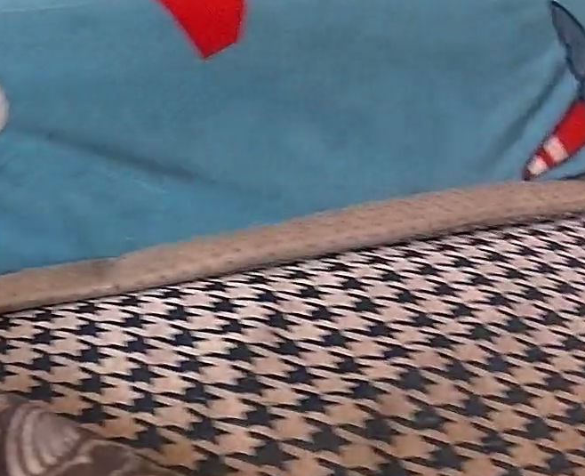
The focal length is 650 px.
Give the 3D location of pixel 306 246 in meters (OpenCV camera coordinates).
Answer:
(0.009, 0.005, 0.411)

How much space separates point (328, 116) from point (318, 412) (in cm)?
21.3

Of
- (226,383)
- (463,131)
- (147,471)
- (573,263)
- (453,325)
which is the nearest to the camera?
(147,471)

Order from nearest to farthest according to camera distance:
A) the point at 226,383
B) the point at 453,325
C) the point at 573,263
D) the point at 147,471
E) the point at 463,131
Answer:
the point at 147,471 < the point at 226,383 < the point at 453,325 < the point at 573,263 < the point at 463,131

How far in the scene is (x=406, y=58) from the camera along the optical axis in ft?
1.469

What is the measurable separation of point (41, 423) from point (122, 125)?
200 mm

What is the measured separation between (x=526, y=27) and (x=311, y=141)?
20.2 centimetres

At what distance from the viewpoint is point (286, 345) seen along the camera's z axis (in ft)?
1.109

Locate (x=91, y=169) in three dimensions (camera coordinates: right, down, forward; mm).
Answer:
(-122, -45, 397)

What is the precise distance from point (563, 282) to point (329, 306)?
15.0 centimetres

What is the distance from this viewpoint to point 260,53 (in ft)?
1.373

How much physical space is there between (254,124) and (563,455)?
267mm

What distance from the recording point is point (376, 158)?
1.475ft

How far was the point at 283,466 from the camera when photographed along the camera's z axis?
267 mm

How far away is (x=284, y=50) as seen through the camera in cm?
42.3

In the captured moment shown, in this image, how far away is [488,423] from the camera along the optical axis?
0.290 m

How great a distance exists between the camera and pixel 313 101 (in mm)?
432

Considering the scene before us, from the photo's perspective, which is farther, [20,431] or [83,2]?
[83,2]

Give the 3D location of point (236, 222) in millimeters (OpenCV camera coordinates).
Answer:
(-36, -10, 425)

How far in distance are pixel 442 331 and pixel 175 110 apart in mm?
206

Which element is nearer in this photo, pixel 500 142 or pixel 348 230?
pixel 348 230

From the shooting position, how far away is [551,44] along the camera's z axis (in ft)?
1.577

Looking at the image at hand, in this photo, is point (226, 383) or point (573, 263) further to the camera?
point (573, 263)
